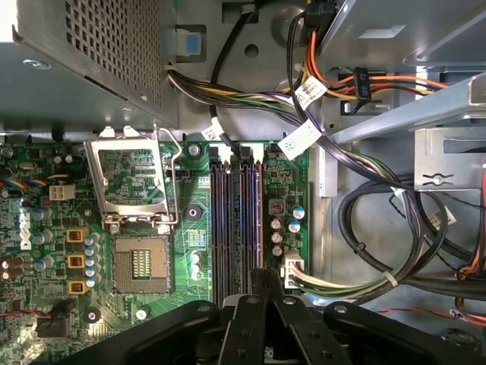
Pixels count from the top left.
Reading the picture like a line of English text, which of the empty CPU socket or the white connector would you reach last?
the white connector
Would shifting the empty CPU socket a little to the left in the picture bring it closer to the white connector there?
no
